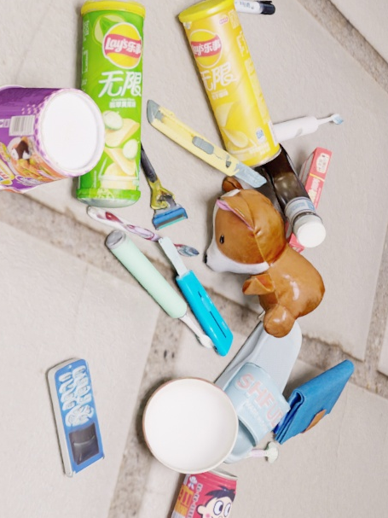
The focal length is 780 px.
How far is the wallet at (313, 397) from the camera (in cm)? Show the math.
Opposite edges: (273, 435), (354, 364)
Actual span parallel to the image plane ≈ 15.6 cm
Span in pixels = √((354 - 273)² + (435 - 364)²) = 108 px
Depth = focal length × actual span / span in pixels = 780 × 15.6 / 108 = 112.7 cm
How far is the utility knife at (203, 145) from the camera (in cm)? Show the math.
Opposite edges: (146, 108), (259, 187)
Actual span parallel to the image plane ≈ 17.3 cm
Span in pixels = √((259 - 146)² + (187 - 108)²) = 138 px
Depth = focal length × actual span / span in pixels = 780 × 17.3 / 138 = 97.8 cm
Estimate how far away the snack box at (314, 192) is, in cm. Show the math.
Opposite edges: (325, 148), (302, 251)
Actual span parallel to the image plane ≈ 15.2 cm
Span in pixels = √((325 - 302)² + (251 - 148)²) = 106 px
Depth = focal length × actual span / span in pixels = 780 × 15.2 / 106 = 111.8 cm
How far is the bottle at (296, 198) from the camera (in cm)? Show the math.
Opposite edges: (270, 160), (313, 247)
Actual span parallel to the image plane ≈ 12.7 cm
Span in pixels = √((313 - 270)² + (247 - 160)²) = 97 px
Depth = focal length × actual span / span in pixels = 780 × 12.7 / 97 = 102.1 cm
